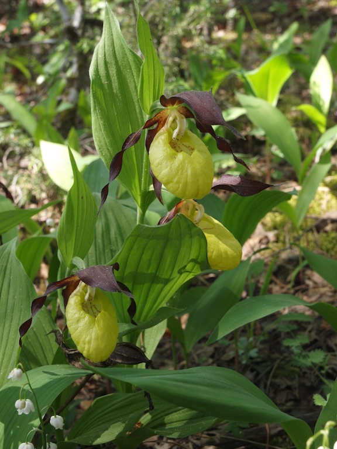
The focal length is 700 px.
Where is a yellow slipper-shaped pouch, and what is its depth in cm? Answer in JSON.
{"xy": [92, 323], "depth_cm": 29.8}
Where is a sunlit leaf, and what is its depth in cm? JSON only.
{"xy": [77, 220], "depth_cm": 31.8}
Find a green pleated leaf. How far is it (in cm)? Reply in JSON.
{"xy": [118, 103], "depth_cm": 32.9}
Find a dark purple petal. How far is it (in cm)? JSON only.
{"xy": [124, 147], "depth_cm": 30.8}
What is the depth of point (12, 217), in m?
0.399
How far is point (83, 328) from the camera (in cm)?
29.7
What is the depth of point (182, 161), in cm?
29.8
